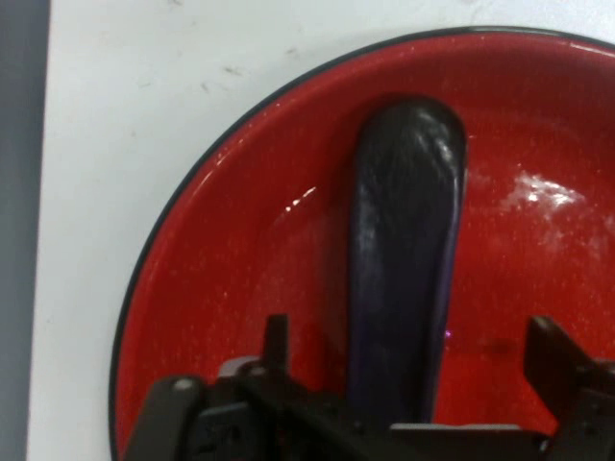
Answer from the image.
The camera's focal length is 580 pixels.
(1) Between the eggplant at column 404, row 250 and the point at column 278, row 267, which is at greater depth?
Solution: The point at column 278, row 267
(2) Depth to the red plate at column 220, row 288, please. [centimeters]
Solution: 22.9 centimeters
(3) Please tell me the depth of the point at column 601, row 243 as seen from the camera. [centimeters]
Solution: 21.7 centimeters
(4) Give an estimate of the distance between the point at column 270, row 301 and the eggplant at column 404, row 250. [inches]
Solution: 2.6 inches
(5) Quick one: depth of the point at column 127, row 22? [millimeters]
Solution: 257 millimeters
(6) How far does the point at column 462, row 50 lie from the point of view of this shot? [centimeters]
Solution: 19.4 centimeters
